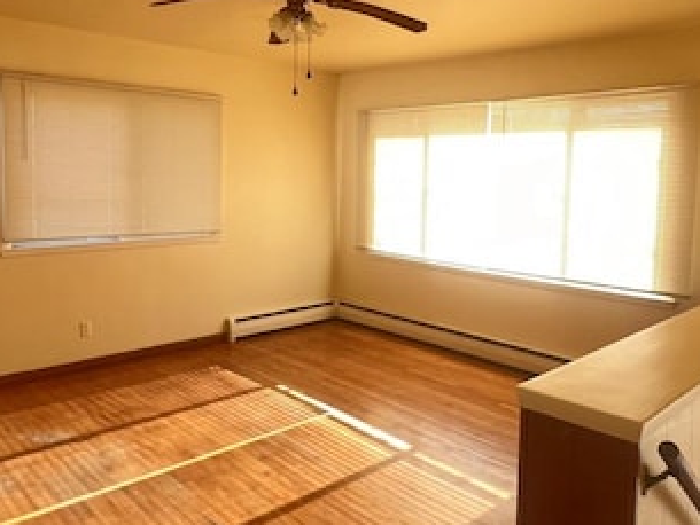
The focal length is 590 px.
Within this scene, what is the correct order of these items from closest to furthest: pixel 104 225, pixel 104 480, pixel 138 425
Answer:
pixel 104 480, pixel 138 425, pixel 104 225

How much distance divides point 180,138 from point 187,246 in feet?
2.97

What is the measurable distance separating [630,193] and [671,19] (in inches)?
44.5

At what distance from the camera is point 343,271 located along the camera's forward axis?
20.4 feet

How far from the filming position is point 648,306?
4.03m

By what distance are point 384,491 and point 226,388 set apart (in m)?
1.67

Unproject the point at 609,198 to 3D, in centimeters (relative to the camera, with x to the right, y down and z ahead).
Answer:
(182, -47, 415)

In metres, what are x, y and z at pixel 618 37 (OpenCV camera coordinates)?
(1.84, -1.56, 3.98)

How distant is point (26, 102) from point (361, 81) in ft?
9.97

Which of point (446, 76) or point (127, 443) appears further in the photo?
point (446, 76)

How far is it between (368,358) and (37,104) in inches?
124

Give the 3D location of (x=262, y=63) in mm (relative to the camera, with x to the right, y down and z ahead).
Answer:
(-800, -1838, 5266)

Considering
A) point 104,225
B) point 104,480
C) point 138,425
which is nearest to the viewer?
point 104,480

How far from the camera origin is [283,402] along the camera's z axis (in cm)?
403

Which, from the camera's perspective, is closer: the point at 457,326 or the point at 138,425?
the point at 138,425

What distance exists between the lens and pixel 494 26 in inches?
150

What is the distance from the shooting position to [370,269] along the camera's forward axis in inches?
233

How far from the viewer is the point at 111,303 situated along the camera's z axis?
181 inches

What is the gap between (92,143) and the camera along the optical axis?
431 centimetres

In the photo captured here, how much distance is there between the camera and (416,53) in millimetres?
4817

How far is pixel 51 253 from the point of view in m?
4.23

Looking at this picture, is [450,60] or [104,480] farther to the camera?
[450,60]

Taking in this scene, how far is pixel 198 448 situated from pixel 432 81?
140 inches
